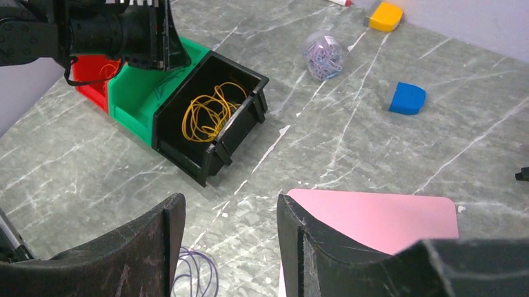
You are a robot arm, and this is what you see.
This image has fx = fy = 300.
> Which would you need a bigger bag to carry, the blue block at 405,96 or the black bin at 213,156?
The black bin
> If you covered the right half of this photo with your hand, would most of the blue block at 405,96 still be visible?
No
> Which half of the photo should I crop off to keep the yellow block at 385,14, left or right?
Left
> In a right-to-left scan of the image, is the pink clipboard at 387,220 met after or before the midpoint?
Before
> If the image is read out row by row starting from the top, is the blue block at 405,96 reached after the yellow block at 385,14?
Yes
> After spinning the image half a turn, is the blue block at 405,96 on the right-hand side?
No
